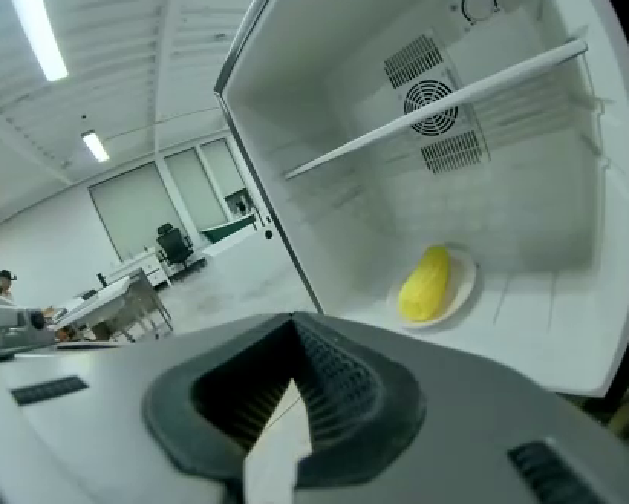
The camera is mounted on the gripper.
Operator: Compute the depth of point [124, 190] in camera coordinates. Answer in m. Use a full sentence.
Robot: The z-distance from the camera to point [124, 190] is 3.51 m.
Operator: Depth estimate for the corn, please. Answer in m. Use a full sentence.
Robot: Measured from the camera, the corn is 0.30 m away.
